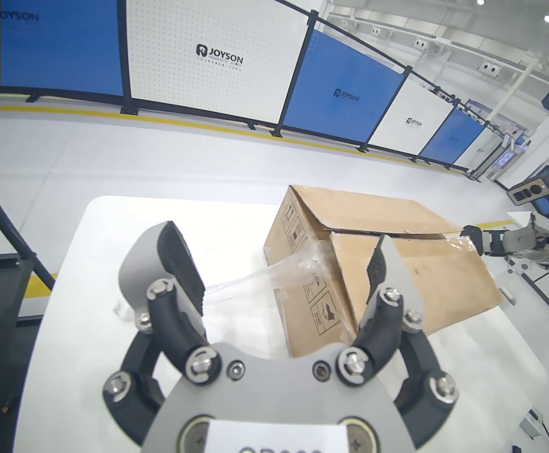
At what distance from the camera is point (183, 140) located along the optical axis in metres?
1.708

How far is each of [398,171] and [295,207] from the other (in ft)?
10.360

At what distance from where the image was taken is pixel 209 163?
5.282ft

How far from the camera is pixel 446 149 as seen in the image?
3.533 metres

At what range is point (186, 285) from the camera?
0.310ft

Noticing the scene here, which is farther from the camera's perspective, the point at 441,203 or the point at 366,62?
the point at 441,203

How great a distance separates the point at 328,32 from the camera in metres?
1.843

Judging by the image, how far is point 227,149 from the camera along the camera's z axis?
72.29 inches

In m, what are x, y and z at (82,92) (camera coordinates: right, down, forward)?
(-1.602, -1.092, 1.534)

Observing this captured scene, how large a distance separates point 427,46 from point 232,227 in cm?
673.3

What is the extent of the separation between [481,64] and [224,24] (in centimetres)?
567.3

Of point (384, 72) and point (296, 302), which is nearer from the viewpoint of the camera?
point (296, 302)

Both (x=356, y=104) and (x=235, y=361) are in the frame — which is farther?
(x=356, y=104)

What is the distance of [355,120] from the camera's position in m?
2.611

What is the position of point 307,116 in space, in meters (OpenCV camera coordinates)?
(0.338, -1.288, 2.382)

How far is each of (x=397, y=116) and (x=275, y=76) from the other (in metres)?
1.845

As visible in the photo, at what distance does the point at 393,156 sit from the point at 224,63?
278.5cm

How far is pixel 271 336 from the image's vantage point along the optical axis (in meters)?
0.314

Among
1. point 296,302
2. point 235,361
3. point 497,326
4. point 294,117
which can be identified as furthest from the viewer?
point 294,117

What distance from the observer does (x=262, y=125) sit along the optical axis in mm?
2290

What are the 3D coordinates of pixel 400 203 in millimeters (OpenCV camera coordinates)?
(231, -44, 384)

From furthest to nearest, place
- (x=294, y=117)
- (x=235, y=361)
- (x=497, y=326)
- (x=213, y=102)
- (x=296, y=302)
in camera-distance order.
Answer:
(x=294, y=117)
(x=213, y=102)
(x=497, y=326)
(x=296, y=302)
(x=235, y=361)
